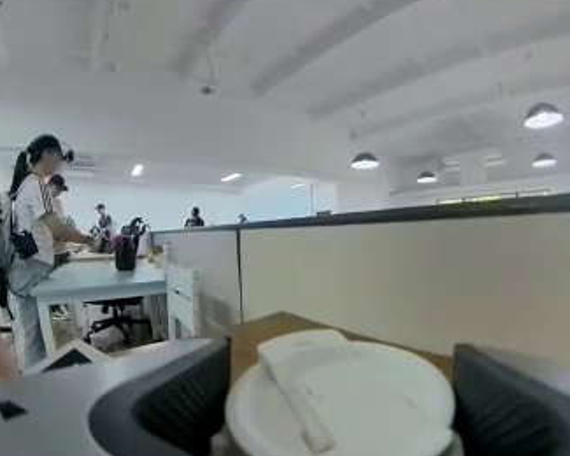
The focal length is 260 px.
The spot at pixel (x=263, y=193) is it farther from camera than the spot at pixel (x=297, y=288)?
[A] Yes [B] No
[A] Yes
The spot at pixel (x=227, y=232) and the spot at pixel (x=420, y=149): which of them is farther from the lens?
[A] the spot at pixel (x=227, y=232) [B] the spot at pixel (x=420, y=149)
[B] the spot at pixel (x=420, y=149)
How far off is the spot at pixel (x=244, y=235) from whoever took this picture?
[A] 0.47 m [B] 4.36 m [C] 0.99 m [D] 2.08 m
[C] 0.99 m
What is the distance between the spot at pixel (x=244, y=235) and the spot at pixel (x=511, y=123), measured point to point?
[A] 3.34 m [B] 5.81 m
[B] 5.81 m
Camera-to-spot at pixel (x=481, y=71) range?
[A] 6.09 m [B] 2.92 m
[B] 2.92 m
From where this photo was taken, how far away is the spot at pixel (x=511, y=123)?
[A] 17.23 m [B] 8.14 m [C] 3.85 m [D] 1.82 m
[C] 3.85 m
